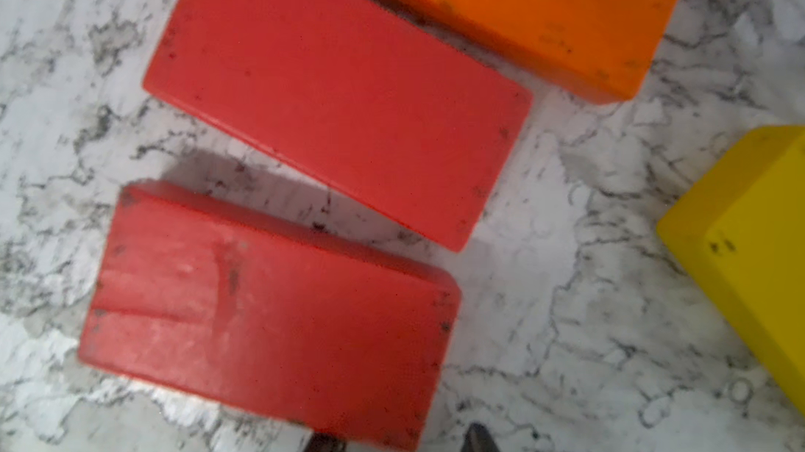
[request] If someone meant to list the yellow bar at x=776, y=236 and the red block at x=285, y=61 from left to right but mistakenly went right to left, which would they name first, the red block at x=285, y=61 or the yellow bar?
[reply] the yellow bar
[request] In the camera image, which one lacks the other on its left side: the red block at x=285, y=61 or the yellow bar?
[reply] the red block
